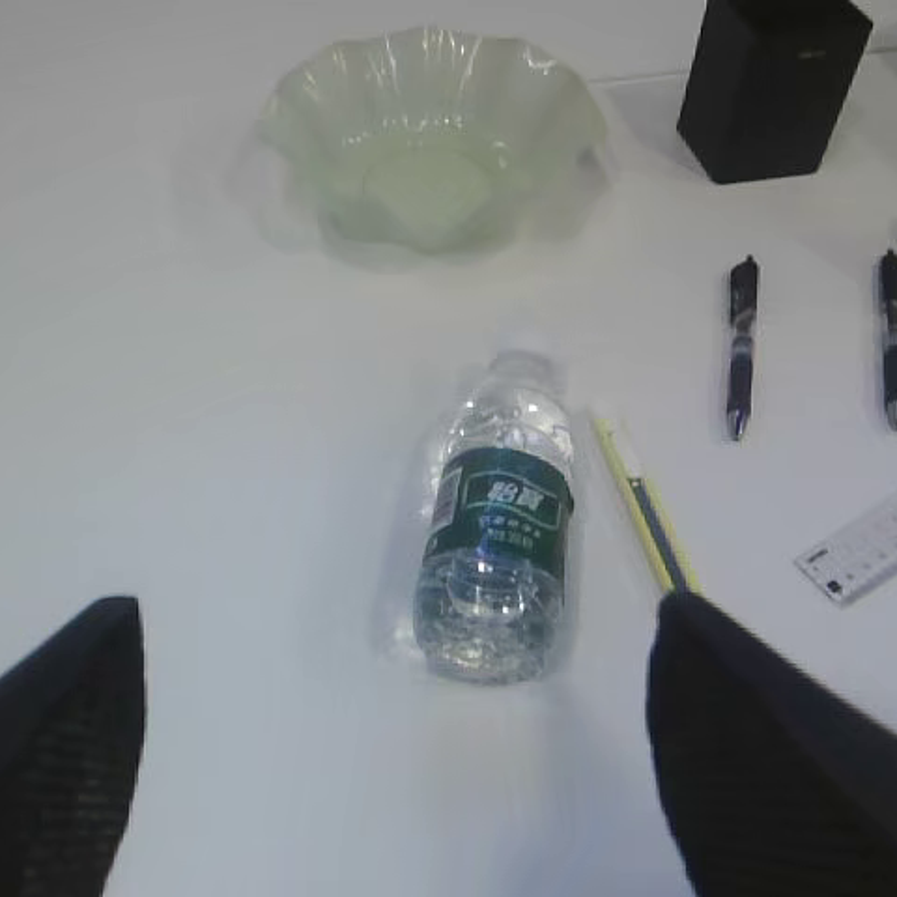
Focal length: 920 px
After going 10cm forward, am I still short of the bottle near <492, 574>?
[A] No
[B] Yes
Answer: [B] Yes
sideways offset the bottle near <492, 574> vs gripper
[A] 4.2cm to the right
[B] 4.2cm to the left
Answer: [A] 4.2cm to the right
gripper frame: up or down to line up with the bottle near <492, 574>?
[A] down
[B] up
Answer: [A] down
